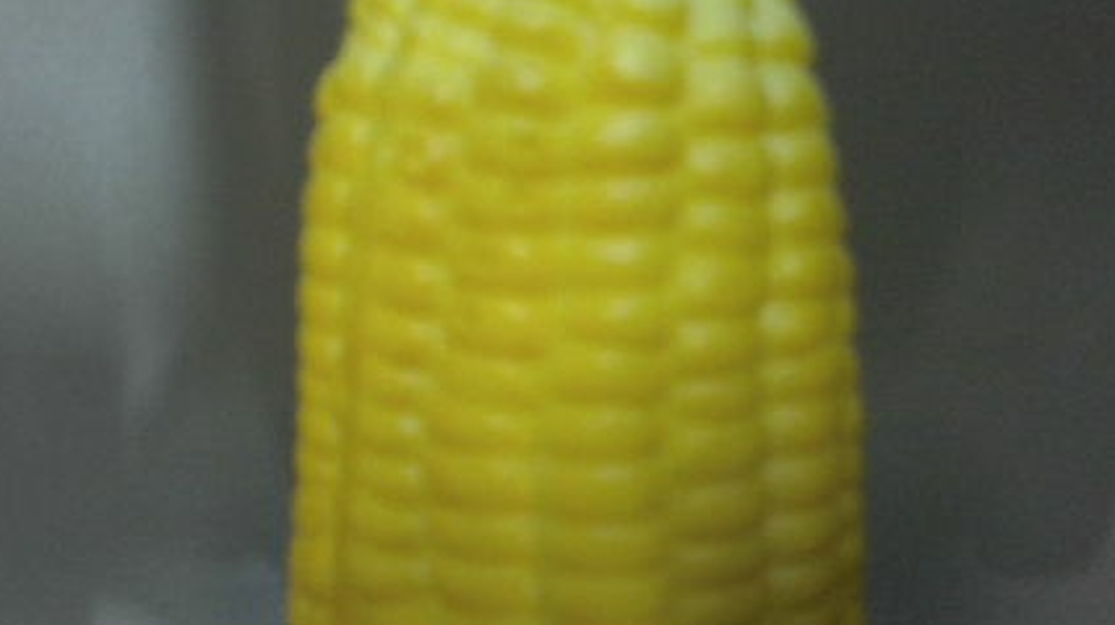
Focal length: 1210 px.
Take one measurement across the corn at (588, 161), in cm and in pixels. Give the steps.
Physical span ~ 4.2 cm
Edges: (308, 161), (834, 161)
Span in the image = 834 - 308 = 526 px
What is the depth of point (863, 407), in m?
0.137
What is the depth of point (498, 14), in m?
0.086
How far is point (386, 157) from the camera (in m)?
0.091
